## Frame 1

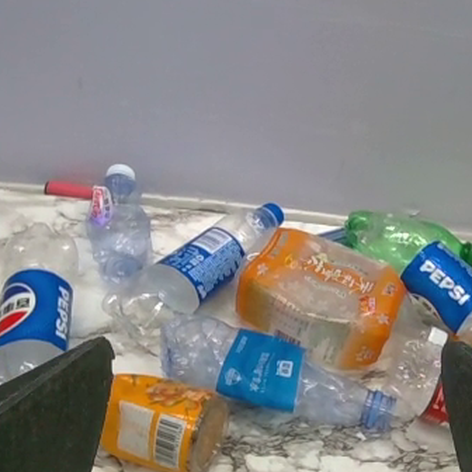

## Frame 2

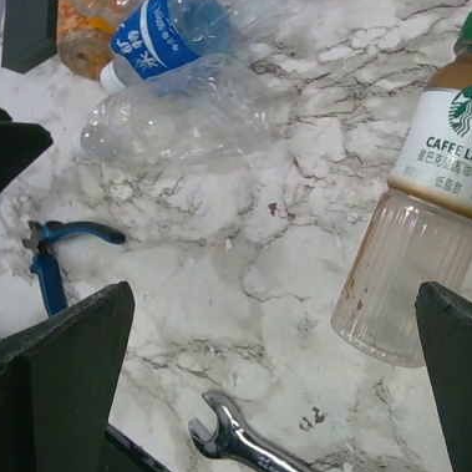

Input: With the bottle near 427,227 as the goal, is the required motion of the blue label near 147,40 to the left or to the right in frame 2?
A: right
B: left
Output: A
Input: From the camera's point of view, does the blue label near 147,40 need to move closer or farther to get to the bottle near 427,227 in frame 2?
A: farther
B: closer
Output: B
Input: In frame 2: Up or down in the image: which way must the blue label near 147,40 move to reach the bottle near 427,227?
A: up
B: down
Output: B
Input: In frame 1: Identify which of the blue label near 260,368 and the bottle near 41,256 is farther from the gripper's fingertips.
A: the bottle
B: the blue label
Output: A
